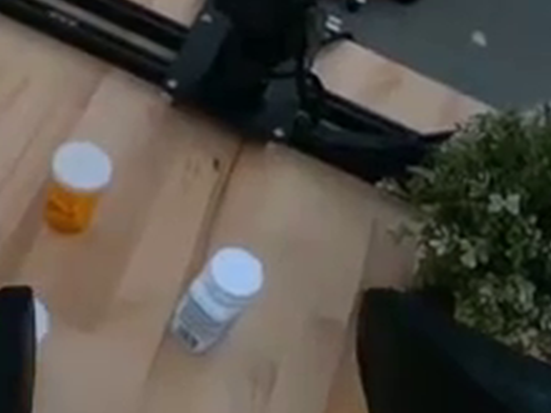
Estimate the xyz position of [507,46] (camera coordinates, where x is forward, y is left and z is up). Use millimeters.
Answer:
(2548, -671, 479)

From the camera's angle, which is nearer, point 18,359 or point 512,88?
point 18,359

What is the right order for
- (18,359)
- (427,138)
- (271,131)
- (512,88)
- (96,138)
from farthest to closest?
(512,88) → (427,138) → (271,131) → (96,138) → (18,359)

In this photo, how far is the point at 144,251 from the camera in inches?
25.47

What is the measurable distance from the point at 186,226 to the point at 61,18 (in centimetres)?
24.5

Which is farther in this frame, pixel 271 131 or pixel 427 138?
pixel 427 138

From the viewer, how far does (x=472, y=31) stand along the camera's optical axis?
2529 mm

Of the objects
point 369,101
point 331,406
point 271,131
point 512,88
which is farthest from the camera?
point 512,88

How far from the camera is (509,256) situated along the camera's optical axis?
0.58 metres

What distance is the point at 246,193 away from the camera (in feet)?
2.37

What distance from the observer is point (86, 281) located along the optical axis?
2.006 feet

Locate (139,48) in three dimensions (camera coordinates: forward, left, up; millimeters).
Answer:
(764, 132, 151)

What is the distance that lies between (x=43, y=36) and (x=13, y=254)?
245 millimetres

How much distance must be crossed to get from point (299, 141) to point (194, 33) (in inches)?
5.64

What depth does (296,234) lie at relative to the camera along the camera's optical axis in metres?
0.72

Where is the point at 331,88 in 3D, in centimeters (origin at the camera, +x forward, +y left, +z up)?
(86.1, -5.4, 12.2)

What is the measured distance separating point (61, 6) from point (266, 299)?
35.2 cm

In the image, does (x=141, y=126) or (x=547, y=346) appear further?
(x=141, y=126)

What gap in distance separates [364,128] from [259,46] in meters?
0.16

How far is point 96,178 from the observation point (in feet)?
1.93

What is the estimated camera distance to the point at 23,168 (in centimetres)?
64.8

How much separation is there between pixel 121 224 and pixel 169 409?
15.9cm

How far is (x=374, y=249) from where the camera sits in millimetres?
745
